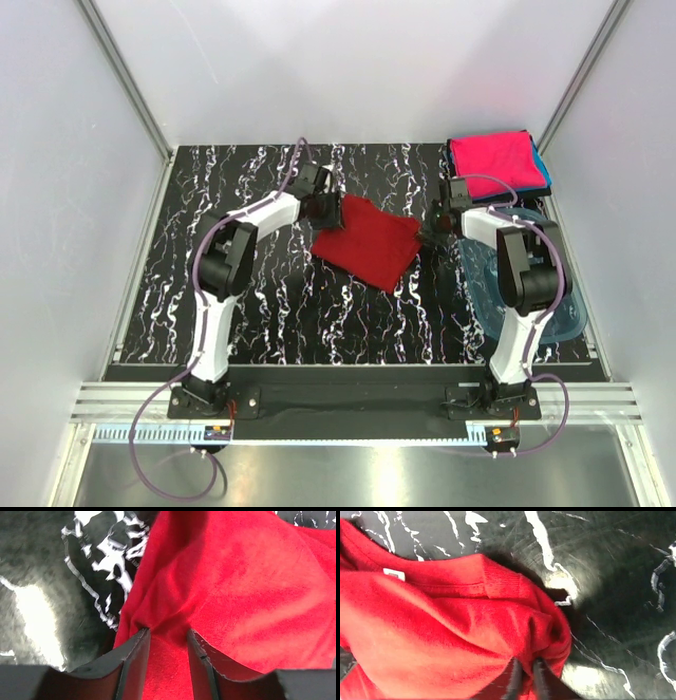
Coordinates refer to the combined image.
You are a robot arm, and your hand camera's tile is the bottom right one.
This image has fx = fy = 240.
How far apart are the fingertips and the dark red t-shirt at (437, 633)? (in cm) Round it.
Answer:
about 6 centimetres
